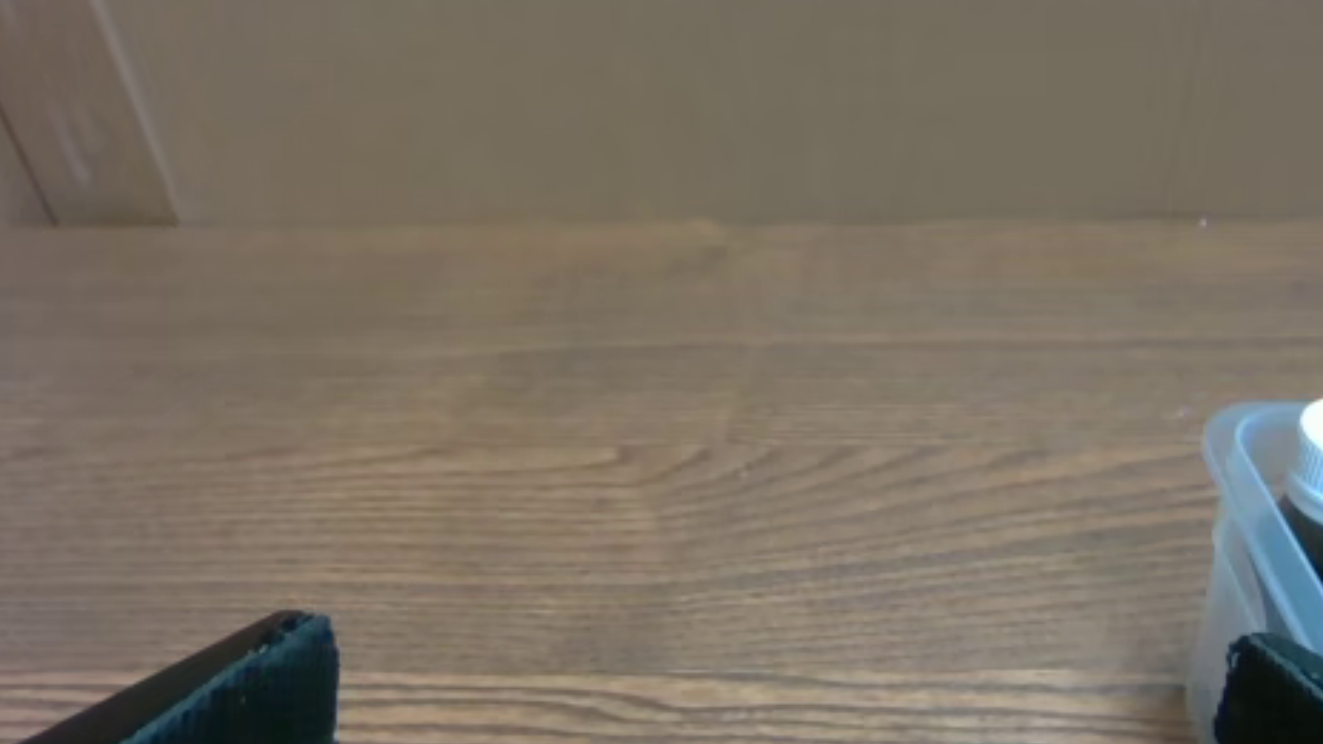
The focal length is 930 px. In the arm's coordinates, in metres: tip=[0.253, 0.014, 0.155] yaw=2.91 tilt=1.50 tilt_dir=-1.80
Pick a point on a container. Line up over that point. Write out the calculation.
Container: at (1250, 426)
Going straight down, the gripper lands: below the image
Offset right in the image ≈ 0.124 m
Offset up in the image ≈ 0.136 m
Image right, in the arm's axes = (cos(yaw), sin(yaw)) = (cos(2.91), sin(2.91)) = (-0.973, 0.230)
Image up, in the arm's axes = (-sin(yaw), cos(yaw)) = (-0.230, -0.973)
Move = offset right × image right + offset up × image up = 0.124 × (-0.973, 0.230) + 0.136 × (-0.230, -0.973) = (-0.152, -0.104) m
Target = tip + move = (0.253, 0.014) + (-0.152, -0.104) = (0.101, -0.090) m
Length of the move = √((-0.152)² + (-0.104)²) = 0.184 m
Already lined up (within 0.02 m)? 0.184 ≥ 0.02, so no
